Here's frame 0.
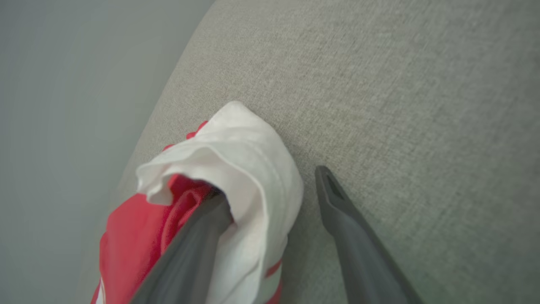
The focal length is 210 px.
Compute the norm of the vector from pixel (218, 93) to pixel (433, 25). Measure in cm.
Roughly 15.8 centimeters.
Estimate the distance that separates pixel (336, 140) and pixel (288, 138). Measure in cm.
About 3.0 centimeters, straight-line.
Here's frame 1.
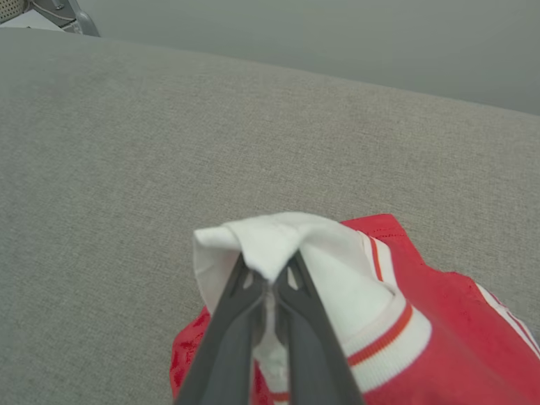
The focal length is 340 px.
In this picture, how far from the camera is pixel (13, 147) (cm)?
30.8 centimeters from the camera.
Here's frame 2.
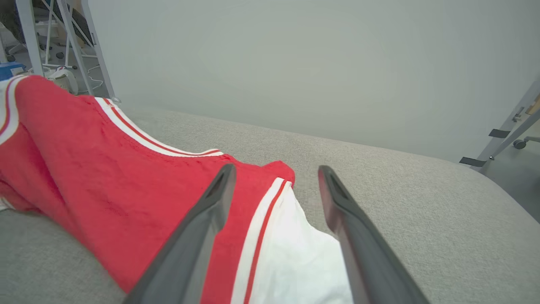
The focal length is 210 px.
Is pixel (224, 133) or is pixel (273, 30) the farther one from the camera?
The farther one is pixel (273, 30).
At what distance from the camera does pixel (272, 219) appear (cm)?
Depth: 20.3 centimeters.
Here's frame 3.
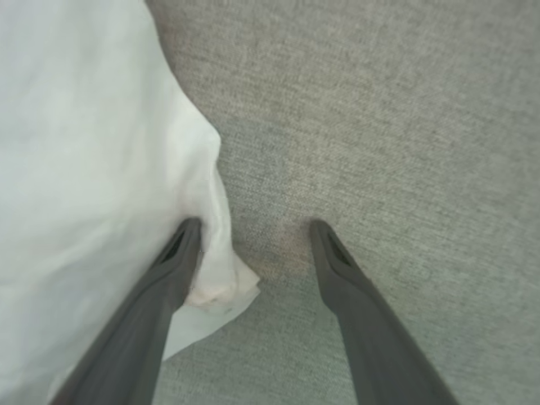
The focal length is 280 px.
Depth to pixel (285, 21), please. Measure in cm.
The depth is 8.3 centimeters.
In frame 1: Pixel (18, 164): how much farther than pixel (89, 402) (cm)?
I'd say 10.2 centimeters.
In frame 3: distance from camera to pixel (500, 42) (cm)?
About 8.4 centimeters.
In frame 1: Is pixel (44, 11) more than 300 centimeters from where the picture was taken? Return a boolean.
False
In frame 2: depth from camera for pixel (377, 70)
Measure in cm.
45.3 centimeters, roughly.
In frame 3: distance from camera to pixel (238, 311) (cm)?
9.9 centimeters from the camera.
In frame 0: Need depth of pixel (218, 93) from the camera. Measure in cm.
About 19.2 centimeters.
